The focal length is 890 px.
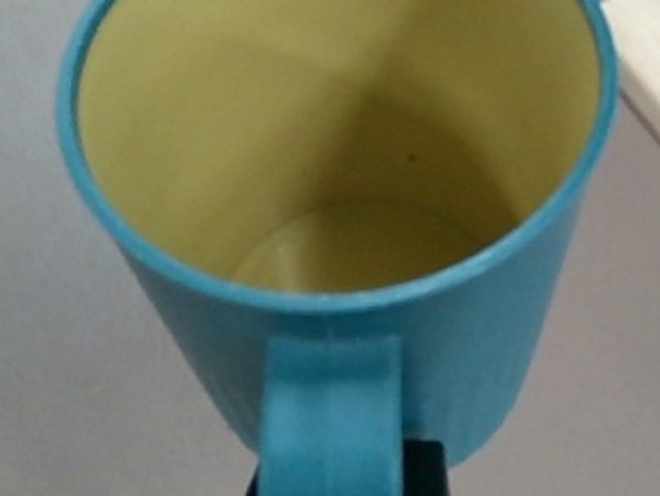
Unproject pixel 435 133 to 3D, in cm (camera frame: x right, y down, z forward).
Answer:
(2.1, -2.3, 17.5)

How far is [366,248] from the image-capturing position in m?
0.20

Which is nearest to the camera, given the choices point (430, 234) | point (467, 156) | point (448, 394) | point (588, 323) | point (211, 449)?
point (448, 394)

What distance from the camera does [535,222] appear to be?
110mm

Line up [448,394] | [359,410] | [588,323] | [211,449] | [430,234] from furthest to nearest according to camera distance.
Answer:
1. [588,323]
2. [211,449]
3. [430,234]
4. [448,394]
5. [359,410]

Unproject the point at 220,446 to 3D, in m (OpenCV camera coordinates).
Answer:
(-0.037, 0.068, 0.312)

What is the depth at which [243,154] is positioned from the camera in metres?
0.18

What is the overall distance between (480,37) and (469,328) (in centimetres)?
5.8

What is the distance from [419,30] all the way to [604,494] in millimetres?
219

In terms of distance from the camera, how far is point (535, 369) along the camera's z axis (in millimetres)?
334

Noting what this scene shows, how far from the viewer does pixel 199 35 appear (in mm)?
152

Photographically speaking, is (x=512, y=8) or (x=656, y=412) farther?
(x=656, y=412)

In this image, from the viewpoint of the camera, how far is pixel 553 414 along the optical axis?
327mm

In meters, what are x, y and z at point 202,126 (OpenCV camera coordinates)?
(-0.023, -0.023, 0.165)

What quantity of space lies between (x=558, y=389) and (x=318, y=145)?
18.6cm

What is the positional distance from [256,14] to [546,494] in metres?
0.22

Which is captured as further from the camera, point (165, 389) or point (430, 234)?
point (165, 389)

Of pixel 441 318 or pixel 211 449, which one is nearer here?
pixel 441 318

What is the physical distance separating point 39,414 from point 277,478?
0.22 meters

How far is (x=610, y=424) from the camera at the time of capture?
1.072 ft

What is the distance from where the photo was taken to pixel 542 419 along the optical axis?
32.6 cm

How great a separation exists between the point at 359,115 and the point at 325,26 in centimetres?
2.3

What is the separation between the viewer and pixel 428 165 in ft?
0.60
